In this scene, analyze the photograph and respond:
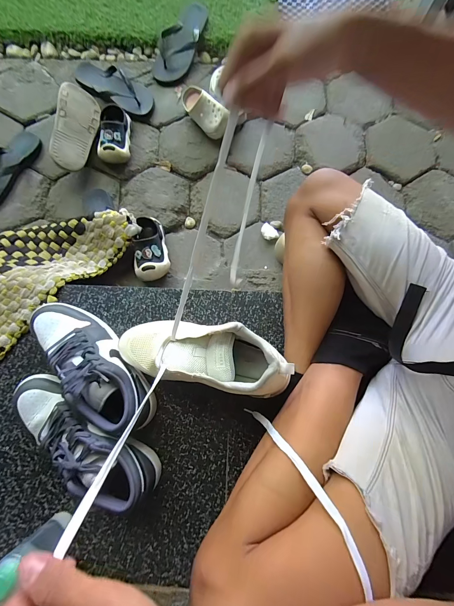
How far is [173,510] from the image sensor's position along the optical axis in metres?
0.47

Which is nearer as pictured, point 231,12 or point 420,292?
point 420,292

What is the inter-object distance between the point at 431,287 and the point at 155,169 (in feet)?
2.41

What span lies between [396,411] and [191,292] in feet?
1.28

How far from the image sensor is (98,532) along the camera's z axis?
463mm

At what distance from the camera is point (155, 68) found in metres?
0.86

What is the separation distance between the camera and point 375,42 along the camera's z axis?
251mm

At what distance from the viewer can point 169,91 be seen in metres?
0.86

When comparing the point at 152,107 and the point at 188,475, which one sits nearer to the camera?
the point at 188,475

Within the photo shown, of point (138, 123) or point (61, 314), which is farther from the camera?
point (138, 123)

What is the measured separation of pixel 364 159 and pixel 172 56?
65.7 cm

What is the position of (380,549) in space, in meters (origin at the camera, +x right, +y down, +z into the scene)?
(0.160, 0.257, 0.288)

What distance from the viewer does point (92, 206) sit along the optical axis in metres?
0.74

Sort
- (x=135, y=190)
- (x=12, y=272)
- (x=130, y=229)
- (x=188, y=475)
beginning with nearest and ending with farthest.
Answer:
(x=188, y=475) < (x=12, y=272) < (x=130, y=229) < (x=135, y=190)

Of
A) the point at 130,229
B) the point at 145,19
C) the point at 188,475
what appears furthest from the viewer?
the point at 145,19

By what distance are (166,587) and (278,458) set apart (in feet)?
1.06

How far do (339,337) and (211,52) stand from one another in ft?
3.21

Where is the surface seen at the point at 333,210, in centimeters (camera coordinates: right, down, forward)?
(17.9, -15.5, 46.4)

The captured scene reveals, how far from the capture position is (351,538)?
0.929 ft

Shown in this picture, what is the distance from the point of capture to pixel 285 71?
24.4 centimetres

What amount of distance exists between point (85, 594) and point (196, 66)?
115.1 cm

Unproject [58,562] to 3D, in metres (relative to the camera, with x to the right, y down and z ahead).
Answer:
(-0.124, 0.191, 0.203)

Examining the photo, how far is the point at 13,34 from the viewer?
34.25 inches
